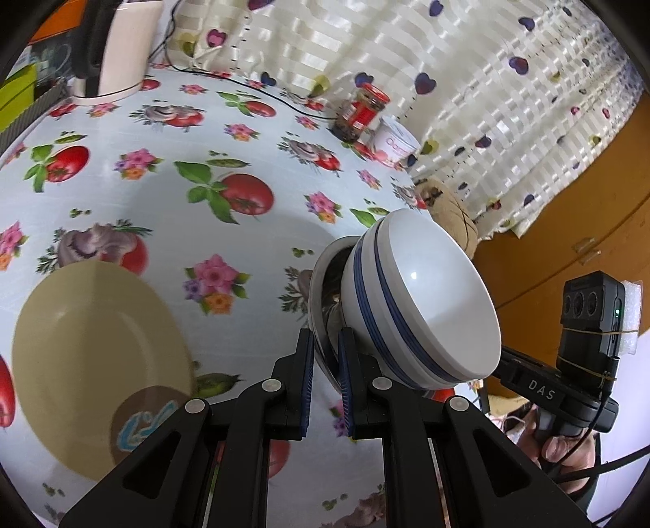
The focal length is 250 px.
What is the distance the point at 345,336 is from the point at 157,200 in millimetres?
224

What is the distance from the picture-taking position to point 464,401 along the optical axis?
0.215ft

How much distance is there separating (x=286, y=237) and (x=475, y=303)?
19.7cm

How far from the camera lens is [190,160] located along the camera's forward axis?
24.8 centimetres

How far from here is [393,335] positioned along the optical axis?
10.1 centimetres

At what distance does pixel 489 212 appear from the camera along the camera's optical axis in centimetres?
83.1

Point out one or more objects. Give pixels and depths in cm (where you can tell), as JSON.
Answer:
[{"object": "pale yellow plate", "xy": [94, 353]}, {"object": "steel dish", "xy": [325, 284]}, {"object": "counter", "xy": [163, 134], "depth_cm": 24.3}]

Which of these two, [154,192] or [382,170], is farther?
[382,170]

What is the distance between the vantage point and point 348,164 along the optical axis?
0.43m

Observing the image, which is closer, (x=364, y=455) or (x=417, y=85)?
(x=364, y=455)

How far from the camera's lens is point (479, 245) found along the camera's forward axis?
969 millimetres

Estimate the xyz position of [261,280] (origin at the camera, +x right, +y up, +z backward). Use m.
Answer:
(-0.057, -0.007, -0.228)

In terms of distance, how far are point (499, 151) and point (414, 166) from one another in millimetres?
374

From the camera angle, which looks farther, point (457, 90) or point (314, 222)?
point (457, 90)

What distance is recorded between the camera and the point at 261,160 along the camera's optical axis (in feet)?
1.02

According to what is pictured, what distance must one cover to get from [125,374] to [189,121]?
33.7 cm

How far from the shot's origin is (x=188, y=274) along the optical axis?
19.2 centimetres

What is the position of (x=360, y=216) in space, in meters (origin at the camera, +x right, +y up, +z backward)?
(0.056, 0.083, -0.362)
